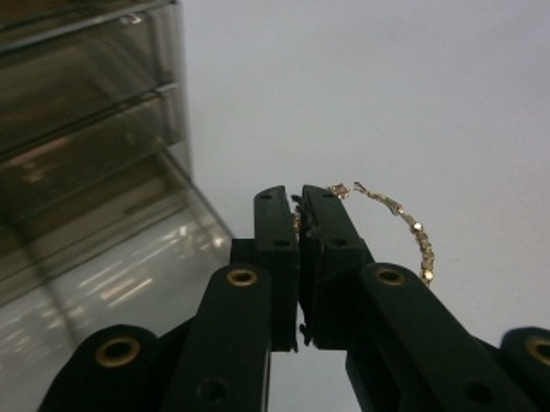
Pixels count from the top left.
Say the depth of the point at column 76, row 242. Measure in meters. 0.176 meters
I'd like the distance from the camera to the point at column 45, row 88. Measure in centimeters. 11.3 centimeters
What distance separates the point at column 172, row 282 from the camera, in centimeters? 17.3 centimeters
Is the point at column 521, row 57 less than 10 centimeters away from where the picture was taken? no
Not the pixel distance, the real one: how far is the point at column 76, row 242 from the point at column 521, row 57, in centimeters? 36.2 centimeters
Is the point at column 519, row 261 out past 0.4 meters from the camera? no
